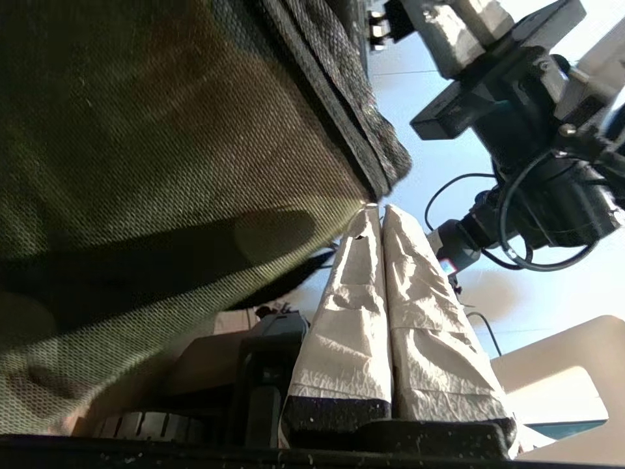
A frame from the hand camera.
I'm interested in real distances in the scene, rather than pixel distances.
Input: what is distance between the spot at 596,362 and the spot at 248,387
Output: 36.0cm
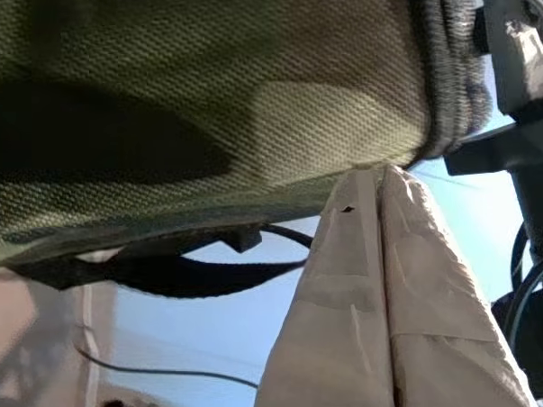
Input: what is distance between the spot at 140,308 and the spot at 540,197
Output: 88.2cm
